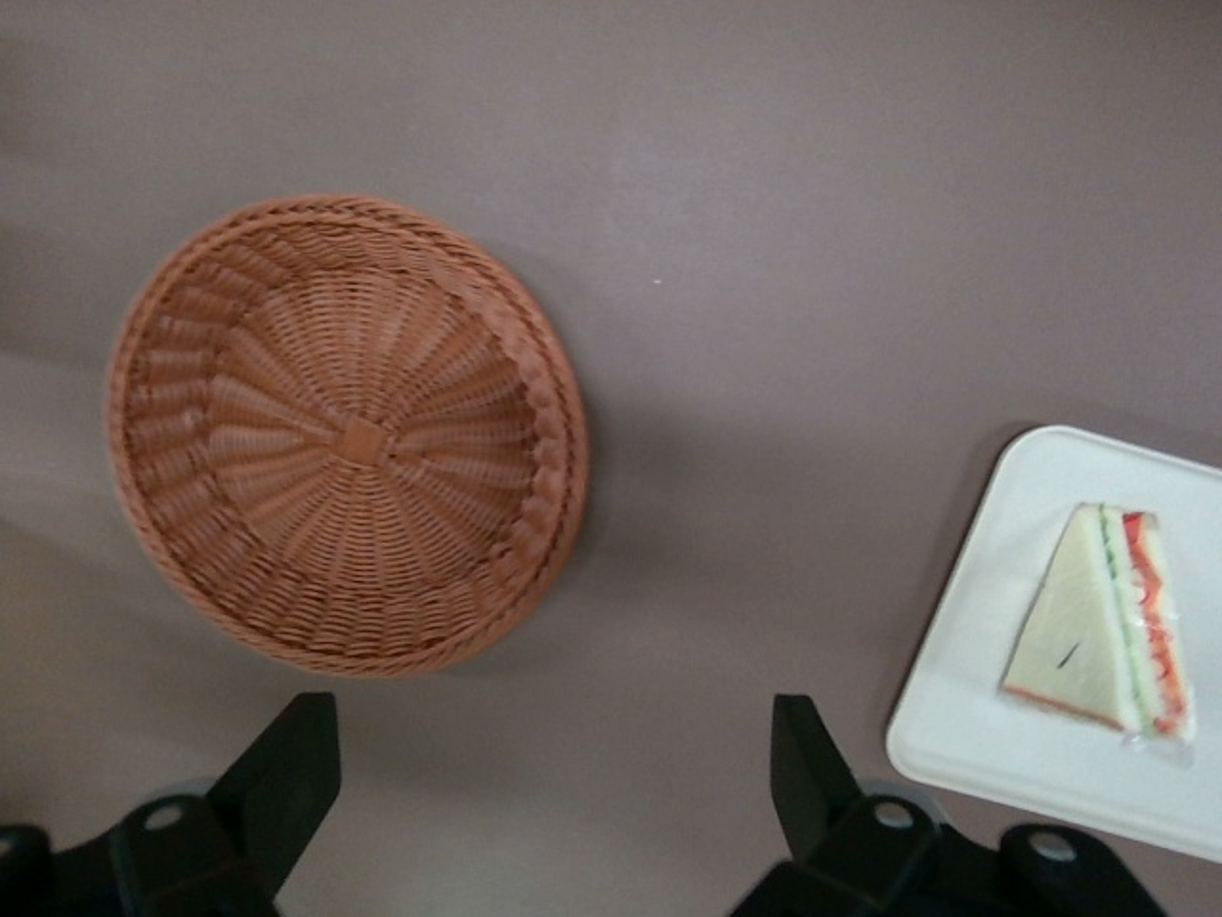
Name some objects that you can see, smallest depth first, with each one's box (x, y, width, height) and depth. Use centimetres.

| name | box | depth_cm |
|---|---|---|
| sandwich wedge | [1002, 504, 191, 235] | 43.6 |
| brown wicker basket | [109, 197, 479, 479] | 48.1 |
| white tray | [888, 426, 334, 436] | 52.3 |

